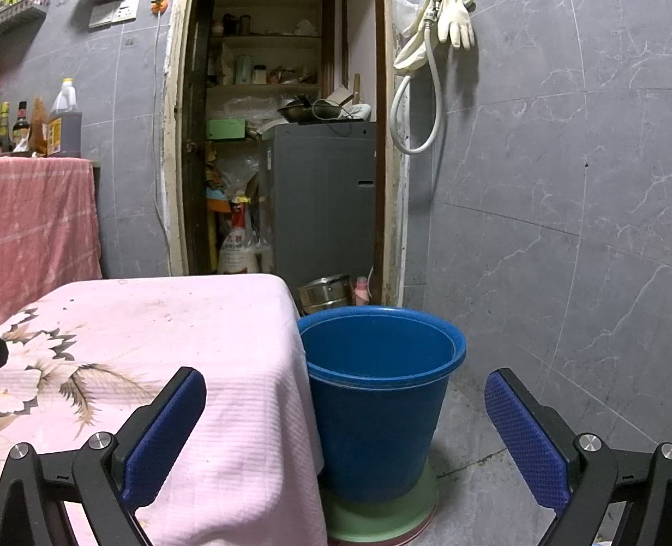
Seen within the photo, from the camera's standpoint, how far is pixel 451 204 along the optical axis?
99.1 centimetres

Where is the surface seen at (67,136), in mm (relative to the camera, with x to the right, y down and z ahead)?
(-705, -357, 612)

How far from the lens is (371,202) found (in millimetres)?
1475

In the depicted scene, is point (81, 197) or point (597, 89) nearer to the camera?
point (597, 89)

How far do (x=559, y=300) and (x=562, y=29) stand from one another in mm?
599

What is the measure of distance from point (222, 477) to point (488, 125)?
3.014 ft

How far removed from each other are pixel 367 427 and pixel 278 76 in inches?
89.79

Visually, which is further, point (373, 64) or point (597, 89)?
point (373, 64)

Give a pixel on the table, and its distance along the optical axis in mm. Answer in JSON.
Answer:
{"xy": [214, 345], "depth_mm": 328}

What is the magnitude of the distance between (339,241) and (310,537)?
126.4 centimetres

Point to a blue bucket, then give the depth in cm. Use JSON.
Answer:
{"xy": [382, 389], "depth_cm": 37.1}

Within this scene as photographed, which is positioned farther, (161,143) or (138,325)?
(161,143)

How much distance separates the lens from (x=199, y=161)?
1.624m

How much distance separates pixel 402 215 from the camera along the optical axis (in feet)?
3.615

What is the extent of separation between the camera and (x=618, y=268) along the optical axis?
17.65 inches

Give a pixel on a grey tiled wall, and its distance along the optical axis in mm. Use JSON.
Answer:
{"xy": [617, 180], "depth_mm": 428}

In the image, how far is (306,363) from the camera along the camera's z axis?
40.3 cm

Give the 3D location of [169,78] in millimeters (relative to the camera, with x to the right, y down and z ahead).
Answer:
(-496, -576, 786)

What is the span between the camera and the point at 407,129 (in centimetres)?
101.0

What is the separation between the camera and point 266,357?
306mm
